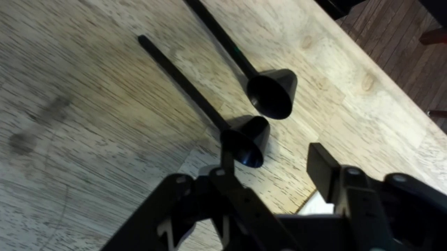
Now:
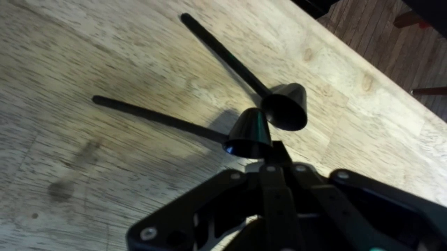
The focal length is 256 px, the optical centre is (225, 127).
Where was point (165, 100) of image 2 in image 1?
[145, 66]
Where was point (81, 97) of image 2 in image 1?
[56, 49]
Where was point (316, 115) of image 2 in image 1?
[307, 107]
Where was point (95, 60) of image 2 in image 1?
[75, 13]
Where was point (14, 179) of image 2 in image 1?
out of view
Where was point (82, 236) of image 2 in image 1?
[39, 194]
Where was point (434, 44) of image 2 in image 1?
out of view
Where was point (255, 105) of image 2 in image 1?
[240, 86]
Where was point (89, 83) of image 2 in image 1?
[66, 36]
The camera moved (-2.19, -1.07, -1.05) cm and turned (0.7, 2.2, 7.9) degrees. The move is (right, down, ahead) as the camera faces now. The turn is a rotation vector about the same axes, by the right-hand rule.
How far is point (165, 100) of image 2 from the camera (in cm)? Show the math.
In image 1: (145, 66)
Lens distortion: small
With the camera's turn undone = (145, 66) rotated by (-0.7, -2.2, -7.9) degrees = (127, 81)
Parallax in x = 127 - 165 = -38 px
Pixels from centre = 127 - 225 = -98 px
Depth = (focal length · move right - pixels from centre · move ahead) / parallax = (256 · (-2.19) - (-98) · (-1.05)) / (-38) = (-560.64 - 102.9) / (-38) = -663.54 / (-38) = 17.5 cm
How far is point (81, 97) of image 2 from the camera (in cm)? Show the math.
In image 1: (56, 49)
Lens distortion: small
With the camera's turn undone = (56, 49) rotated by (-0.7, -2.2, -7.9) degrees = (33, 75)
Parallax in x = 33 - 81 = -48 px
Pixels from centre = 33 - 225 = -192 px
Depth = (focal length · move right - pixels from centre · move ahead) / parallax = (256 · (-2.19) - (-192) · (-1.05)) / (-48) = (-560.64 - 201.6) / (-48) = -762.24 / (-48) = 15.9 cm
